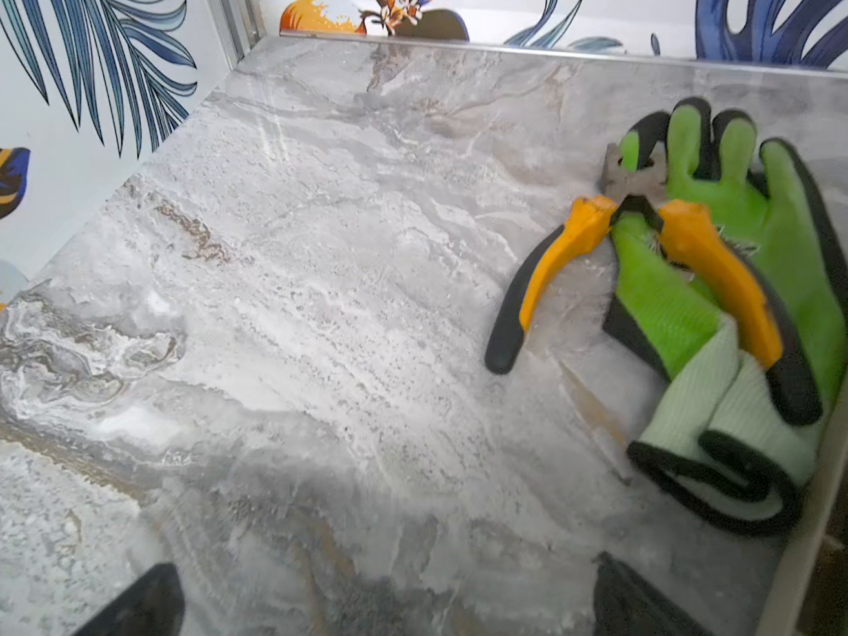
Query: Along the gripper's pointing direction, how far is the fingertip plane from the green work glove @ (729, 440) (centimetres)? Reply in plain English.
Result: Approximately 4.5 centimetres.
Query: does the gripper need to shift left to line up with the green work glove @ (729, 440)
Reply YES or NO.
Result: NO.
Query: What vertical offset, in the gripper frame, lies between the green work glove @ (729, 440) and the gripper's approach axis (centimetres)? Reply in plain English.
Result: 0.2 centimetres up in the wrist view.
